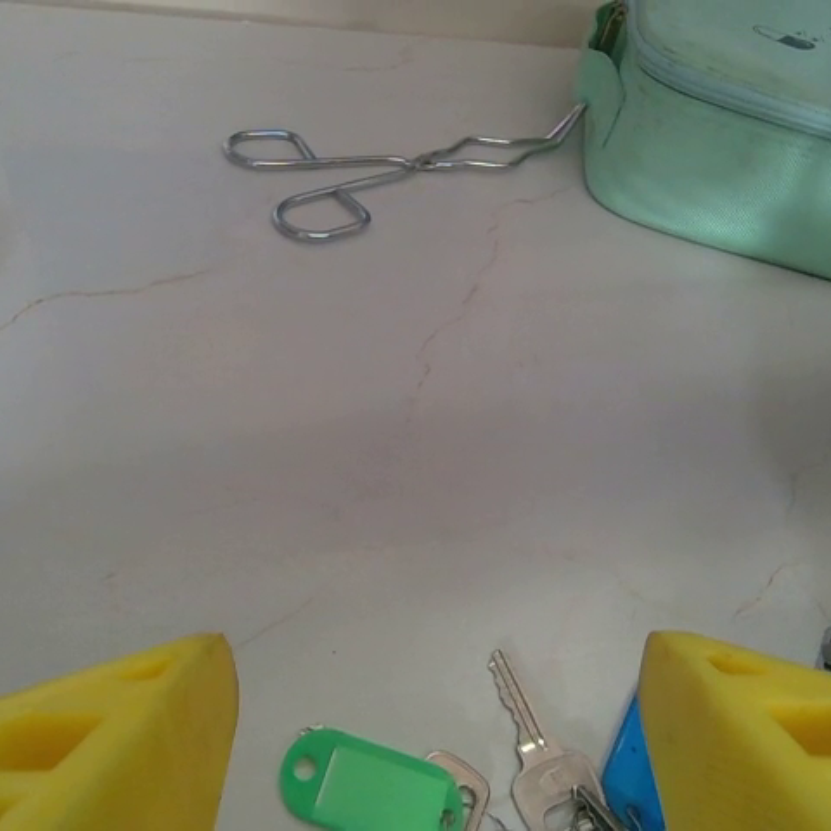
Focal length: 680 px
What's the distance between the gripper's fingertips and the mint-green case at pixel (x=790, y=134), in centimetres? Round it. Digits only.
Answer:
36
